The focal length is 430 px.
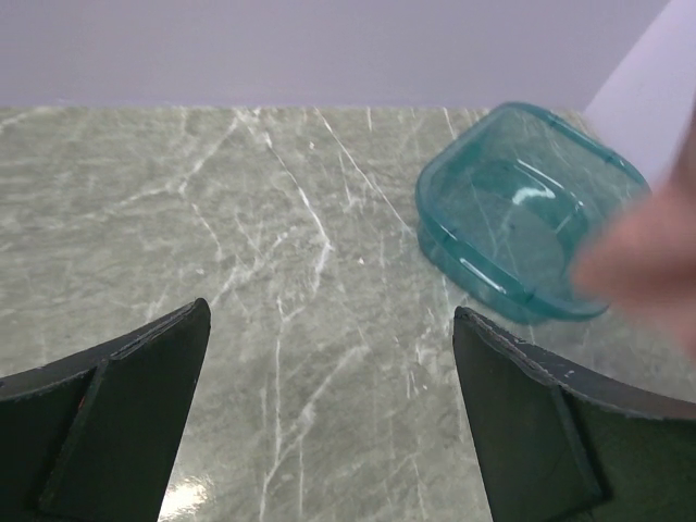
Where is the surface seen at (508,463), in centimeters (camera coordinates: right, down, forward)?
(3.8, 4.6, 9.8)

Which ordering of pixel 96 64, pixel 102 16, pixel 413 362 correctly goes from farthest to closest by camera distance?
pixel 96 64
pixel 102 16
pixel 413 362

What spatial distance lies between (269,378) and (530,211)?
1.510 ft

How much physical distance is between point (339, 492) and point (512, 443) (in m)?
0.297

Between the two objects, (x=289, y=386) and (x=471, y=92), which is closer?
(x=289, y=386)

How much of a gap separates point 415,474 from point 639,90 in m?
0.810

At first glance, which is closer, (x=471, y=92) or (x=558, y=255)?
(x=558, y=255)

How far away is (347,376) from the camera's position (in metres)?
0.410

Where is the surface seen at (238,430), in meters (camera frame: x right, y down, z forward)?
(-0.091, 0.141, 0.358)

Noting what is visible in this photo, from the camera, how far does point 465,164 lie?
0.614 m

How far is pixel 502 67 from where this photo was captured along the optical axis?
71.9cm

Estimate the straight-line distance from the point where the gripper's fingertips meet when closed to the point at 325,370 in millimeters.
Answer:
273

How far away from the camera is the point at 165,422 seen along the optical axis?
11.5 cm

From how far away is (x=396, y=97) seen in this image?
0.694 meters

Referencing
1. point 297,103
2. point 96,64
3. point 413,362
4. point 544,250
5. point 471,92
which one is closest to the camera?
point 413,362

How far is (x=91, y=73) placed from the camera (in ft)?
1.665

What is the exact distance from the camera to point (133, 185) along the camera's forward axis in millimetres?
479

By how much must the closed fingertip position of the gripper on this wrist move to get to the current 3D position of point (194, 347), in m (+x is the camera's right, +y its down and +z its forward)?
(-0.043, 0.009, -0.014)

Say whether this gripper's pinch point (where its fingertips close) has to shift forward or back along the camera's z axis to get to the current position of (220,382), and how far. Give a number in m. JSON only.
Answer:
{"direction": "forward", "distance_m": 0.228}

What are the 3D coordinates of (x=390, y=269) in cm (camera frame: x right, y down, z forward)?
(5.2, 0.6, 50.1)

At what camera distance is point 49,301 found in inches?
14.98

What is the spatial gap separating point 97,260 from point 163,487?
0.363 meters

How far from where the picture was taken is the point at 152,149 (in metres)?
0.518

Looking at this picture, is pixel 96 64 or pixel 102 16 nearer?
pixel 102 16

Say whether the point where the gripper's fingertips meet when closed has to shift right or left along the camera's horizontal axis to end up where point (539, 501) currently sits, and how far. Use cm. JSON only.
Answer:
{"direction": "right", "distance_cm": 4.4}

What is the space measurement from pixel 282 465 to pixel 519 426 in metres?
0.303
